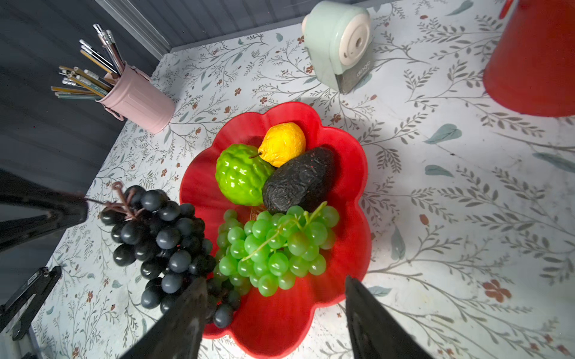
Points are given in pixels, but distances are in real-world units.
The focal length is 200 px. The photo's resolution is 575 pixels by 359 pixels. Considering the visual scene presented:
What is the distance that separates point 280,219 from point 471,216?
6.58 inches

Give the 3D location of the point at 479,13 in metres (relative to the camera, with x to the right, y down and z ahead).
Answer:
(0.237, -0.177, 0.235)

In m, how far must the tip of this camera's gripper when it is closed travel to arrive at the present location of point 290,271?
0.097

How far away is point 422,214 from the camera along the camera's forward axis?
0.193 meters

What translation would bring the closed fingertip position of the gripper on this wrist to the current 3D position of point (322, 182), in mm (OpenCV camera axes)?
(46, -43, 107)

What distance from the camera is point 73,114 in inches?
20.86

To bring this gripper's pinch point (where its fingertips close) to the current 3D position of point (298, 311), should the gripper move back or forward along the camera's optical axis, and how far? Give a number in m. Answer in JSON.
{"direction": "forward", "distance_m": 0.087}

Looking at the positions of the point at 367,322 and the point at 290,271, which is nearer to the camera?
the point at 367,322

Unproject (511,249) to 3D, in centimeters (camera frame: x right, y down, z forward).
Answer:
(18.5, 5.5, 15.9)

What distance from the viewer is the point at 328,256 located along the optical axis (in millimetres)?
198

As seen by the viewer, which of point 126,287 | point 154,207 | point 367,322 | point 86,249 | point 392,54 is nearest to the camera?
point 367,322

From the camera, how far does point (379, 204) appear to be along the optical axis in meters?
0.212

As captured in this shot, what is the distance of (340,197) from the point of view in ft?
0.694

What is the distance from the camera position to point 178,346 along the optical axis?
6.9cm

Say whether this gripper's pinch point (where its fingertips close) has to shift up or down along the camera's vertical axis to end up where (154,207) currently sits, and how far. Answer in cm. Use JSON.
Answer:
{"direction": "up", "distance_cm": 2.3}

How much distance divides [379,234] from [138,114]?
48.7cm

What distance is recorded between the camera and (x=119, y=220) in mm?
179

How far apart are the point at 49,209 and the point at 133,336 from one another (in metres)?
0.259

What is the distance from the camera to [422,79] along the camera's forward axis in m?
0.238

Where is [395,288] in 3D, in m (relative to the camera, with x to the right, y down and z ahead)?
(0.107, 0.097, 0.182)

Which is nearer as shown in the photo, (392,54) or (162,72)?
(392,54)

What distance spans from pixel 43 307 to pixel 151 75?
60.8 centimetres

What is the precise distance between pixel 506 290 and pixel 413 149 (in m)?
0.127

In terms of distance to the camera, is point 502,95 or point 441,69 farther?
point 441,69

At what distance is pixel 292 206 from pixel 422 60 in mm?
234

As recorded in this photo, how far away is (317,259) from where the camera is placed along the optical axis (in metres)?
0.186

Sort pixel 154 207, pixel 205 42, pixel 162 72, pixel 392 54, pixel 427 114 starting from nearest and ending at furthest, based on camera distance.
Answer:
1. pixel 154 207
2. pixel 427 114
3. pixel 392 54
4. pixel 205 42
5. pixel 162 72
